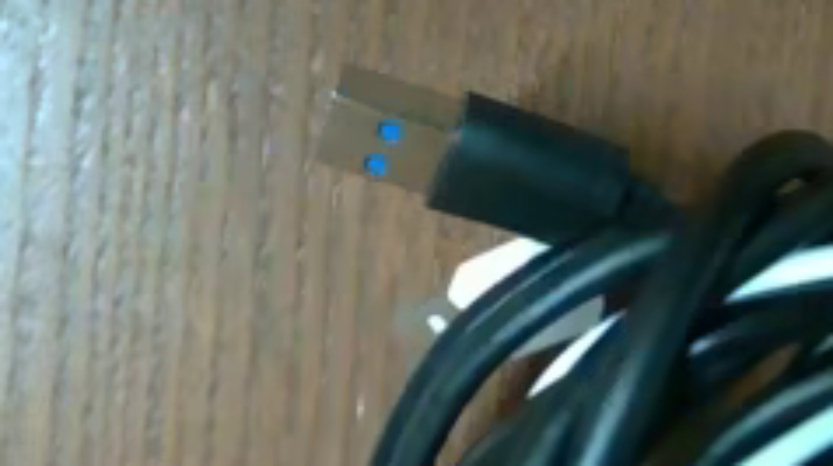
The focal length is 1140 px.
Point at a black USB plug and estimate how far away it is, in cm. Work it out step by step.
Position in the image: (512, 169)
Endpoints: (461, 214), (497, 104)
Apparent size = sqrt((497 - 461)**2 + (214 - 104)**2) = 116 px
Real size ~ 1.4 cm
Distance = focal length * real size / apparent size = 1140 * 1.4 / 116 = 13.8 cm
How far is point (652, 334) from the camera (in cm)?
12.1
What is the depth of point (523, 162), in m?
0.132
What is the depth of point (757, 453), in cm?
12.4
